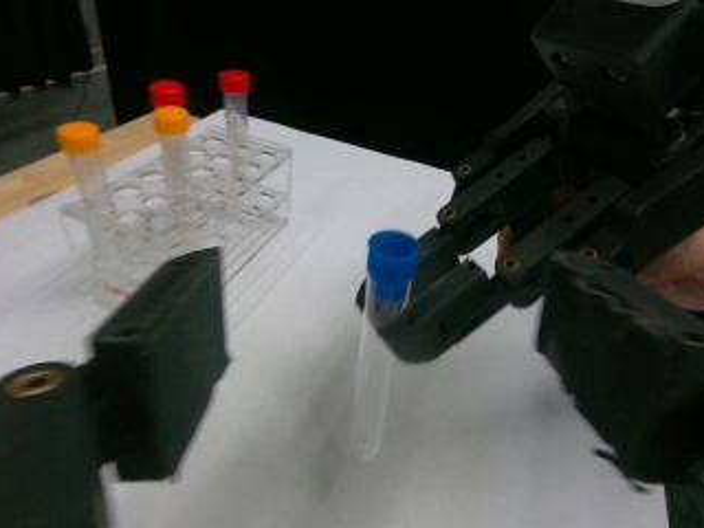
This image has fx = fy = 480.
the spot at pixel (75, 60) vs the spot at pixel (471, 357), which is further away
spot at pixel (75, 60)

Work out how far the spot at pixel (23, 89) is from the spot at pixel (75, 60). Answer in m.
0.299

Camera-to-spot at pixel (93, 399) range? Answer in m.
0.071

